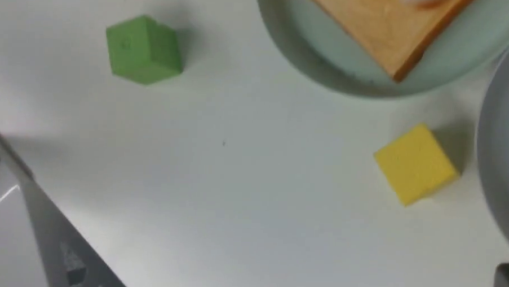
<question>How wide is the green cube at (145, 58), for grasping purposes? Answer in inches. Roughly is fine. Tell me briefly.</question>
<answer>The true width of the green cube at (145, 58) is 2 inches.</answer>
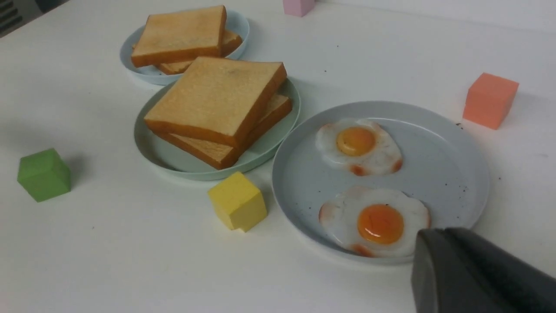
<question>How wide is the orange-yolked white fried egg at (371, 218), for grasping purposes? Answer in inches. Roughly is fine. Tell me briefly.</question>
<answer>The true width of the orange-yolked white fried egg at (371, 218) is 3 inches.</answer>
